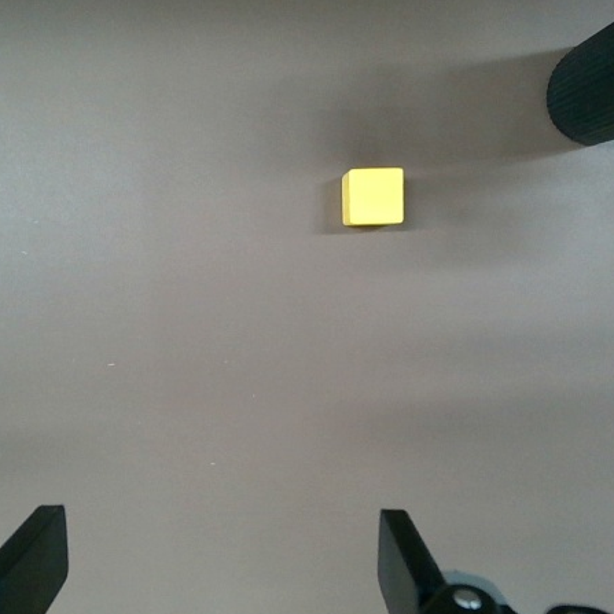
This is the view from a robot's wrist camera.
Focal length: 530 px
Q1. What distance lies between the block at 371,198 and the tips of the gripper in millimetres? Number only.
A1. 382

